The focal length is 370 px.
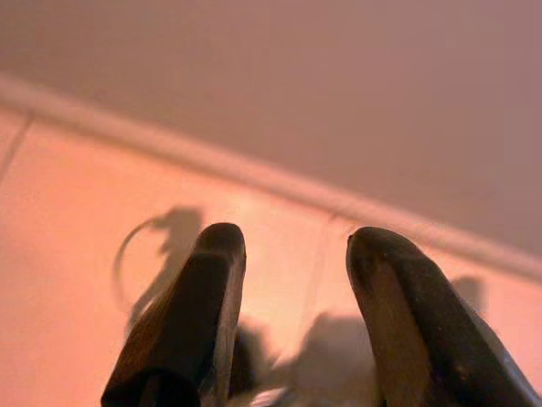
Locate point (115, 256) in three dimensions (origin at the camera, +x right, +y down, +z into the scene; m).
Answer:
(-0.259, 0.089, 0.621)

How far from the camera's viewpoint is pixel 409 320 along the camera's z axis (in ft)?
0.216

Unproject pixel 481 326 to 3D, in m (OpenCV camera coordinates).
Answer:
(0.036, 0.021, 0.063)

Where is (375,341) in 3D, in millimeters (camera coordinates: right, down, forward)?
(25, 33, 87)

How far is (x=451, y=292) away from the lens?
69 mm

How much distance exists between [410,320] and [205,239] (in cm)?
5.7

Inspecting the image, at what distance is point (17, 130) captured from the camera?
59.6 cm

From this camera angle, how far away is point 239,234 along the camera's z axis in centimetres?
10.7

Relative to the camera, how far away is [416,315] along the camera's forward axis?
0.212ft

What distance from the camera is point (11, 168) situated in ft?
1.971

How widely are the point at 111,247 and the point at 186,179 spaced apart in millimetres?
171

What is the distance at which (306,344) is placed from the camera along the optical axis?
0.643 metres

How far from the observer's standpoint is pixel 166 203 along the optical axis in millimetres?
615

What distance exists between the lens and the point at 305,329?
25.40 inches
